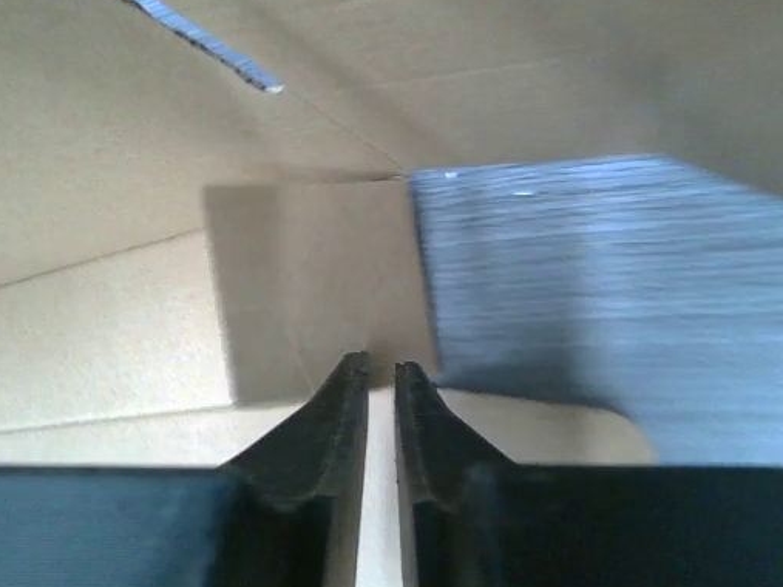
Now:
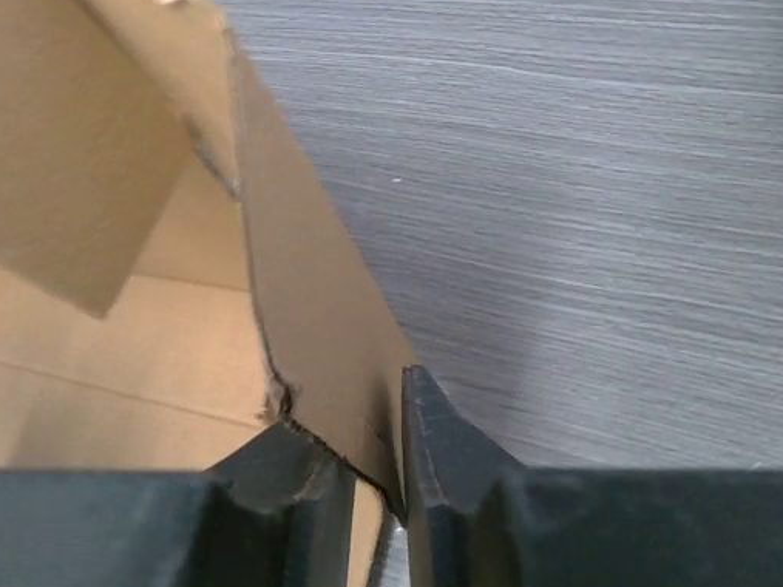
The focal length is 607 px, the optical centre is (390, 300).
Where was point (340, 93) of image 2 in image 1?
out of view
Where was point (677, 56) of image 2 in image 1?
out of view
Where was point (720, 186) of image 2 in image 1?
out of view
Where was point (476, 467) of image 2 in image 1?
on the gripper
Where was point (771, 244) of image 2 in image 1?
out of view
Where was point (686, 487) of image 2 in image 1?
on the gripper
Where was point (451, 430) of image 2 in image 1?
on the gripper
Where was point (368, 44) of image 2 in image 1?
out of view
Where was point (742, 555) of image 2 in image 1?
on the gripper
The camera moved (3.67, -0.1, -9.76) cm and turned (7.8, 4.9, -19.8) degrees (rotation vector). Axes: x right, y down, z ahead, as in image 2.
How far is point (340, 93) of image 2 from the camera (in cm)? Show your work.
In image 1: out of view, so can't triangulate
Estimated depth ≈ 30.4 cm
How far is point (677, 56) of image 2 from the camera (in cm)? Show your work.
In image 1: out of view, so can't triangulate
Estimated depth ≈ 26.3 cm
